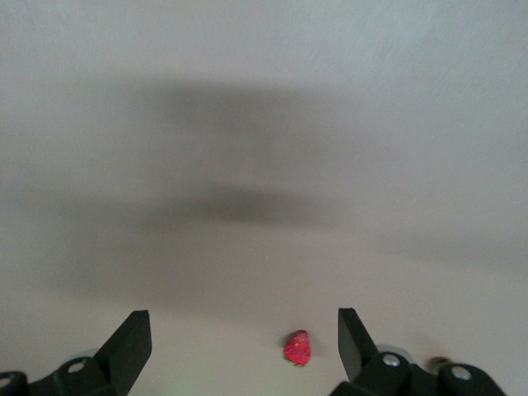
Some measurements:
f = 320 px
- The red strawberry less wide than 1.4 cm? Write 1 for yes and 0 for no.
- 0
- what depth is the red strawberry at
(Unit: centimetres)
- 36.7 cm
